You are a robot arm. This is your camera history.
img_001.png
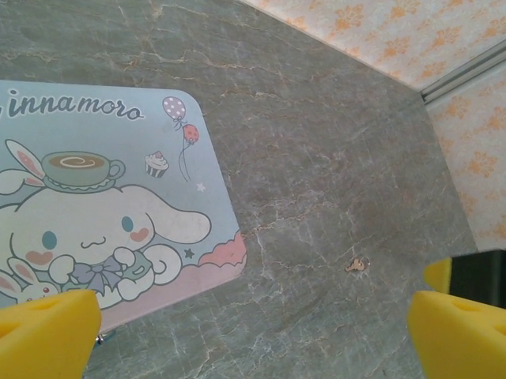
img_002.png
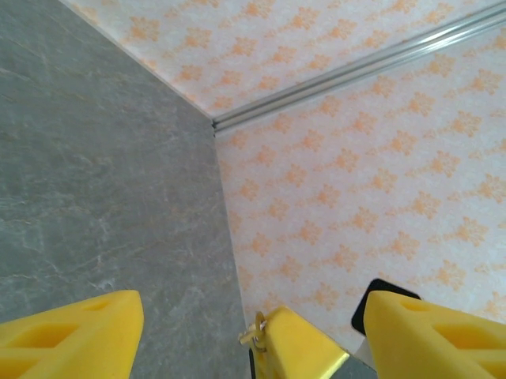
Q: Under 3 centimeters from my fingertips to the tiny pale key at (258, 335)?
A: no
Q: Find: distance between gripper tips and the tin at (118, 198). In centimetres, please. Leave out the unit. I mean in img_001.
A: 10.2
